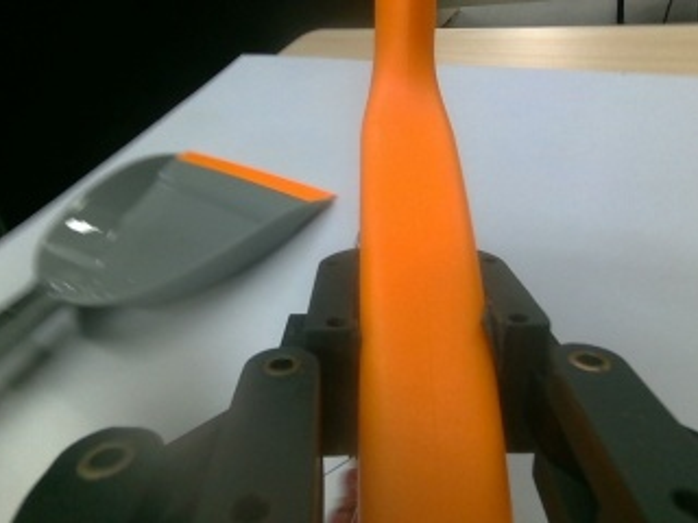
[request] I'd like the distance from the camera to the orange handle at (415,271). Tell me briefly.
[reply] Roughly 3.3 inches from the viewpoint.
[request] Quick one: depth of pixel (535,225)? Tell me briefly.
[reply] Somewhere near 9.0 inches.
[request] Depth of pixel (651,153) from the viewer? Tell me briefly.
[reply] I'd say 9.3 inches.
[request] Estimate the distance between the camera and pixel (275,94). Tell me briefly.
[reply] Close to 17.0 inches.
